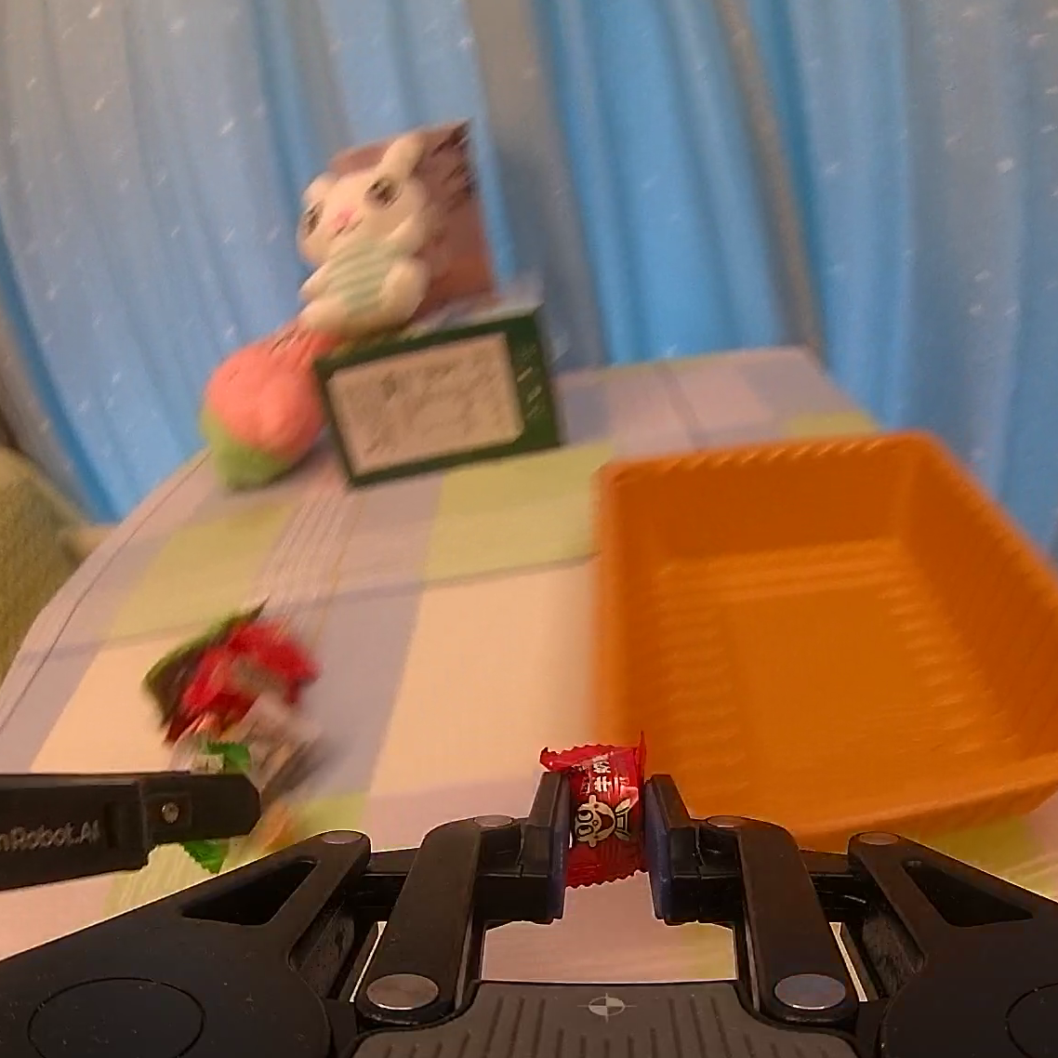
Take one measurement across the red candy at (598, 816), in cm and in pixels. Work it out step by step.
Actual size ≈ 2.8 cm
Edges: (591, 746), (605, 882)
Apparent size = √((605 − 591)² + (882 − 746)²) = 137 px
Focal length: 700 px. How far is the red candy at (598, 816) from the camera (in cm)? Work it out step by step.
Distance = focal length × actual size ÷ apparent size = 700 × 2.8 ÷ 137 = 14.3 cm
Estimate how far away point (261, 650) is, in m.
0.393
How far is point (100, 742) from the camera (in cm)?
38.2
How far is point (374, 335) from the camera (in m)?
0.558
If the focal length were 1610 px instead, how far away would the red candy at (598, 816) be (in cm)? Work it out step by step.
Distance = focal length × actual size ÷ apparent size = 1610 × 2.8 ÷ 137 = 32.9 cm
